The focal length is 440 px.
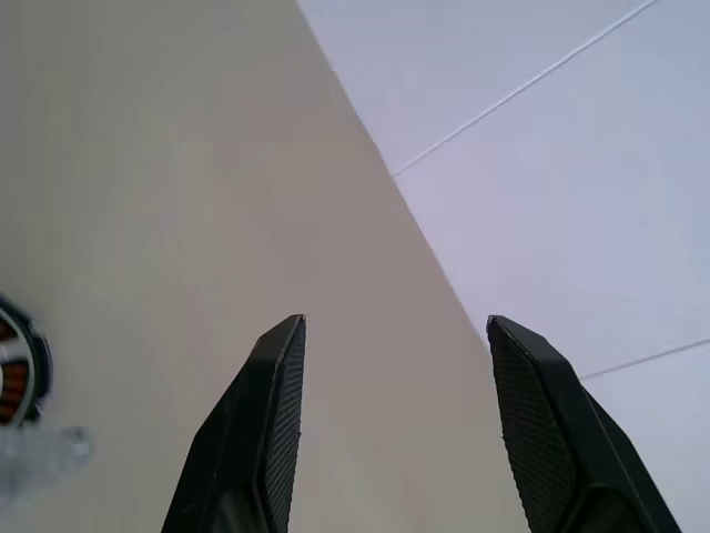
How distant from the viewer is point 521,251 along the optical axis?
1.819 feet

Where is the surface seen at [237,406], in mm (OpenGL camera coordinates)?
(-19, -24, -73)

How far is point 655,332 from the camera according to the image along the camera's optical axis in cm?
51.2

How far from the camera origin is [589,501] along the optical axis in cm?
6.3

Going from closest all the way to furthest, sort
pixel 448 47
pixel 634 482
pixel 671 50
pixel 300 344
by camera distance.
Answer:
pixel 634 482 < pixel 300 344 < pixel 671 50 < pixel 448 47

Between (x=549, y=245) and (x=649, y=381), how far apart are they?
0.669 ft

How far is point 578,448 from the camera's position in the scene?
0.066 meters

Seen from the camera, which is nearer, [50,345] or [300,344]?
[300,344]

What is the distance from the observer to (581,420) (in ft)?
0.226

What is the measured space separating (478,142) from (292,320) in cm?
49.8

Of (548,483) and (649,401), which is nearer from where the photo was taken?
(548,483)

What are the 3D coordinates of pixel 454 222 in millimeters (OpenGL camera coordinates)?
(138, 54, -583)

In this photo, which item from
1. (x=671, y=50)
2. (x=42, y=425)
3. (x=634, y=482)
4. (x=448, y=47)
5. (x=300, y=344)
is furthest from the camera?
(x=448, y=47)

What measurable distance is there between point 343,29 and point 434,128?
0.176m

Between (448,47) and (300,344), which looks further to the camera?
(448,47)

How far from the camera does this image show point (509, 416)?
9.1 cm

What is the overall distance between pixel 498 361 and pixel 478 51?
0.501 m

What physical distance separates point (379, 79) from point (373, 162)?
4.39 inches

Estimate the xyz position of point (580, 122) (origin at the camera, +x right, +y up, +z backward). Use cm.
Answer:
(25.4, 15.5, -48.0)

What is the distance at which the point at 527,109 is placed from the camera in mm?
501

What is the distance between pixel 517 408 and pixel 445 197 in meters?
0.514

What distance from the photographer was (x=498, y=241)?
0.565 metres

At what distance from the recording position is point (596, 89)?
1.526 feet
